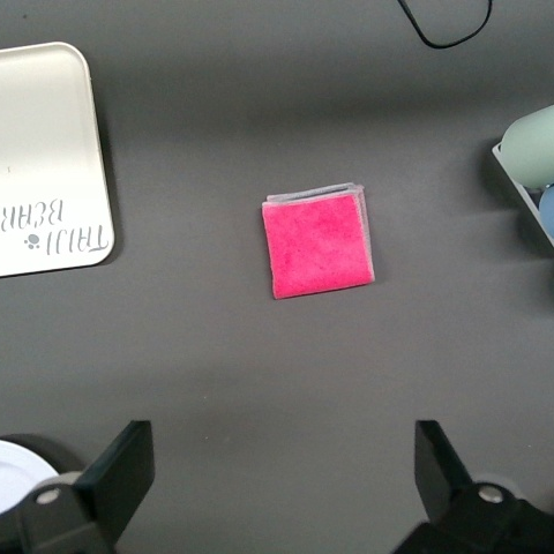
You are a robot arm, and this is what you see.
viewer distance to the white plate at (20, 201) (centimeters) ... 55
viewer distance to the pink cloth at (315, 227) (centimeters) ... 53
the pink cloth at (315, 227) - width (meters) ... 0.12
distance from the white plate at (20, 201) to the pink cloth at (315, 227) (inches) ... 15
